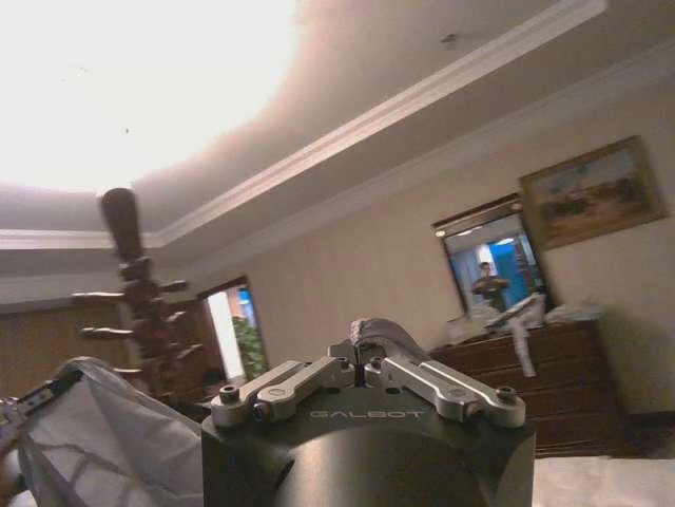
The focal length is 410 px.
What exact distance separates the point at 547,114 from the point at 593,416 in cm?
225.1

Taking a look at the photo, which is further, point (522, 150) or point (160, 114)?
point (522, 150)

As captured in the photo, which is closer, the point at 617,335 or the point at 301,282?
the point at 617,335

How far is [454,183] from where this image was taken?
11.990ft

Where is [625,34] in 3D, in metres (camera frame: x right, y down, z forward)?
(1.831, -1.389, 2.561)

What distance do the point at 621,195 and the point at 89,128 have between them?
11.456 ft

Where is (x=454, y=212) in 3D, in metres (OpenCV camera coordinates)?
(1.075, -0.388, 3.663)

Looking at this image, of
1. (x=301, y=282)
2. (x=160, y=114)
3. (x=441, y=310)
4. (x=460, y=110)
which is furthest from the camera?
(x=301, y=282)

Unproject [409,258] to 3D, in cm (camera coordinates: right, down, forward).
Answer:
(72.3, 1.6, 389.3)

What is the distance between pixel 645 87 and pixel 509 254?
1495 mm

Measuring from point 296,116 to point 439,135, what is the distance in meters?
1.317

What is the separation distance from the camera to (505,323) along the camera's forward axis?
3.049m

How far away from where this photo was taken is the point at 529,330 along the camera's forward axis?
9.583 feet

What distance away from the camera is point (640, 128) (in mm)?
2945

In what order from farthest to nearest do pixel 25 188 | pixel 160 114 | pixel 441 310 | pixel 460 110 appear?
pixel 441 310 > pixel 460 110 > pixel 25 188 > pixel 160 114

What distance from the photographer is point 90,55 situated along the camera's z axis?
5.407ft

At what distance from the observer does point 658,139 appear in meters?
2.892

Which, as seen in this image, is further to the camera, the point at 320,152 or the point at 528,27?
the point at 320,152

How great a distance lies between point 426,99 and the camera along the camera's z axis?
8.870ft

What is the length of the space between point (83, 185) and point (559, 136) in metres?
3.492

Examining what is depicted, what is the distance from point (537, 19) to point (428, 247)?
1958mm

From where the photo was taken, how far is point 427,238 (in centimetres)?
379.9

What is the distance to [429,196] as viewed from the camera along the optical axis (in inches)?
148.62
